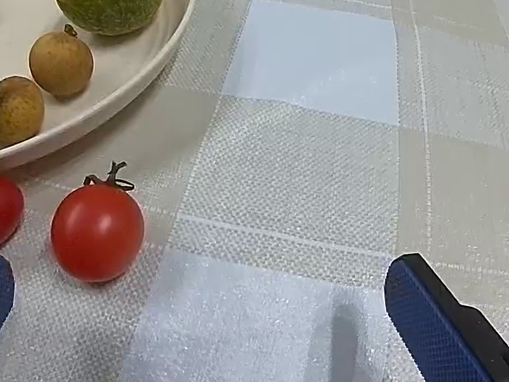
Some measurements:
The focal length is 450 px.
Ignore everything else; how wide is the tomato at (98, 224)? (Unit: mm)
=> Roughly 30mm.
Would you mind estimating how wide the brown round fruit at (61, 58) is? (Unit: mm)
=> Something like 28mm.
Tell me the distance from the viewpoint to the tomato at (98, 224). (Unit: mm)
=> I'd estimate 134mm.
